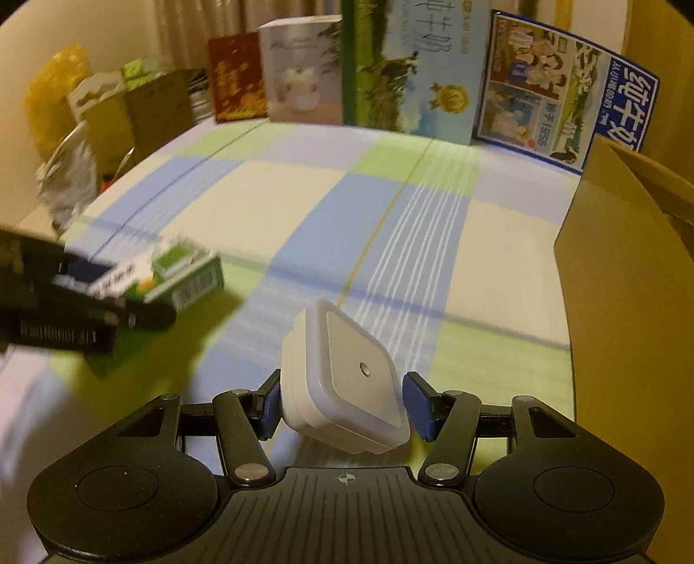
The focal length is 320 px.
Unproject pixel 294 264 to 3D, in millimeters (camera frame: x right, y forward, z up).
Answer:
(-41, 261, 29)

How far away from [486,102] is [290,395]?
49.1 centimetres

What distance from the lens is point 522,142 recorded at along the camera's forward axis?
406mm

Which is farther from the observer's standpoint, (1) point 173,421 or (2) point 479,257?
(2) point 479,257

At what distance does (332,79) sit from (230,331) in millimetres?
401

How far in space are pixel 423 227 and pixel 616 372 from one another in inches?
8.17

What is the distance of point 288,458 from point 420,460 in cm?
7.2

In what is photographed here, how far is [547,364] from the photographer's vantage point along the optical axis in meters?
0.195

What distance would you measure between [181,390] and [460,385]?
0.178 meters

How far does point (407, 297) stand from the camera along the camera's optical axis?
23.7cm

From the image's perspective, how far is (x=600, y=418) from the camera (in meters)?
0.134

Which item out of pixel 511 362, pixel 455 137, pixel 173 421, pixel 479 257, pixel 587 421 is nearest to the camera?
pixel 173 421

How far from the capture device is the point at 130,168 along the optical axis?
88.1 cm

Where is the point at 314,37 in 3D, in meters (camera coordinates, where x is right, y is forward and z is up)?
(-0.044, 0.355, 0.379)

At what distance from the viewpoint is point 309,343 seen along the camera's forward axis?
0.118 metres

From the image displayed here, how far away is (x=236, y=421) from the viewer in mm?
79

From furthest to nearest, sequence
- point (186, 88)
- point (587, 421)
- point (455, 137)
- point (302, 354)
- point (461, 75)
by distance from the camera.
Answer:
point (186, 88)
point (455, 137)
point (461, 75)
point (587, 421)
point (302, 354)

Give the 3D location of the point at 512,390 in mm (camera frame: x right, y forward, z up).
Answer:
(108, 184, -58)

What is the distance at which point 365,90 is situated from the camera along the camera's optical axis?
0.406m

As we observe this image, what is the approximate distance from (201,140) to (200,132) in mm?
44

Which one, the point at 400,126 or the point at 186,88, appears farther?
the point at 186,88

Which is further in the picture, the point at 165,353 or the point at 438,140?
the point at 438,140

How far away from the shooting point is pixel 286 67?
0.401m
